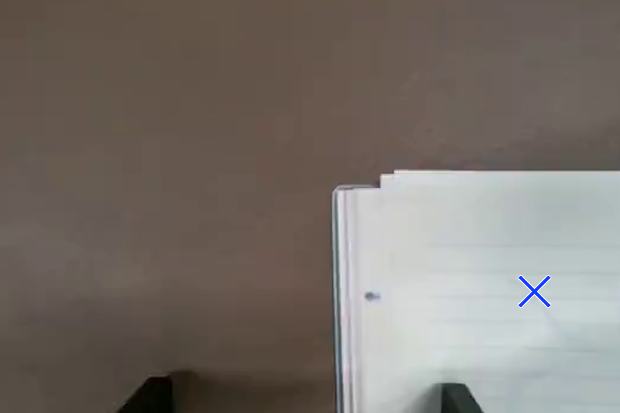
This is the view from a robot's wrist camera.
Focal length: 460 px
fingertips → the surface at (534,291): 7.9 centimetres.
